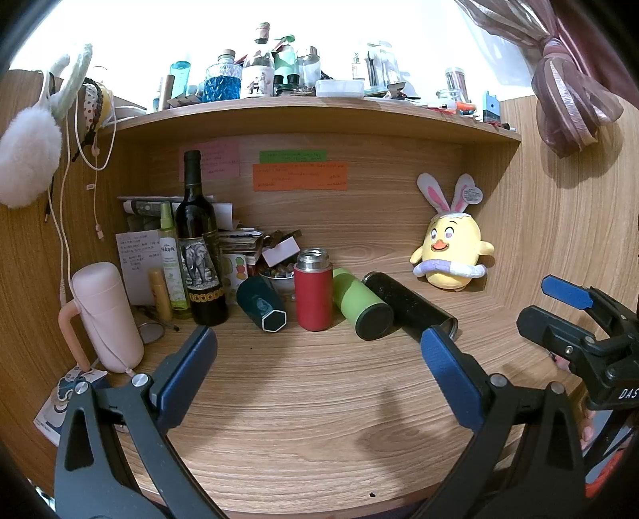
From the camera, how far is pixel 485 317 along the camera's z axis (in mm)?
403

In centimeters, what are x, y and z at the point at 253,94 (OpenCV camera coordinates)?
(-10.0, -24.4, 29.5)

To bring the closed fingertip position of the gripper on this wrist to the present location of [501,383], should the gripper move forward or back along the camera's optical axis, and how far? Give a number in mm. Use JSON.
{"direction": "back", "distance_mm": 71}

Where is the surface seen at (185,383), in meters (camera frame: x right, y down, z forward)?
(-0.050, 0.046, 0.073)

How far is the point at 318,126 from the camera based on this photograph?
43.0 centimetres

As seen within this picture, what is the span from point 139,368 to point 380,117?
1.803 ft

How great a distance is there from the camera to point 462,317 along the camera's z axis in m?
0.416

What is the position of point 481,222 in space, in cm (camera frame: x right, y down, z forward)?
(39.9, -8.9, 50.7)

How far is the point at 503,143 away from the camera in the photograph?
38.2cm

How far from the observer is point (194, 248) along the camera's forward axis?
0.349 metres

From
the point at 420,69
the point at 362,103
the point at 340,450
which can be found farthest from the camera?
the point at 420,69

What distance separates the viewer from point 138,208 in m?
0.360

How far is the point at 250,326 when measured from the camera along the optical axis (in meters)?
0.412

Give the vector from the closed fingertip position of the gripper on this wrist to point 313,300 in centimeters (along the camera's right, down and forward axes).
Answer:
(-1.0, 3.1, 25.0)

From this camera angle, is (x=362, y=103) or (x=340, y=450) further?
(x=362, y=103)

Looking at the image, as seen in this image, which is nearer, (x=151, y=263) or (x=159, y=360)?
(x=159, y=360)

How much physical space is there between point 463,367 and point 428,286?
20.57 inches

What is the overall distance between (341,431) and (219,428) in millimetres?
135

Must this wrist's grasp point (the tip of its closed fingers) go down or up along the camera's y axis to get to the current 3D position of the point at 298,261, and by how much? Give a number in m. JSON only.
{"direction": "up", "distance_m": 0.030}

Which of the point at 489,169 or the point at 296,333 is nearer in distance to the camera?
the point at 296,333

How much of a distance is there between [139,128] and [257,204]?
318mm

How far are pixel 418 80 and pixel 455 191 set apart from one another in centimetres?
32.1

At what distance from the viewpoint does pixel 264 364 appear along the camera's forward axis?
0.321 m

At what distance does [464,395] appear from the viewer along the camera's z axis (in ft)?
0.213

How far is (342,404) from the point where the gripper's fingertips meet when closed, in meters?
0.187

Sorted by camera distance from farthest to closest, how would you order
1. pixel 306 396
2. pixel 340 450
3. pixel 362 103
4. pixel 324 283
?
pixel 324 283, pixel 362 103, pixel 306 396, pixel 340 450

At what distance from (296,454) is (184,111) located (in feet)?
1.459
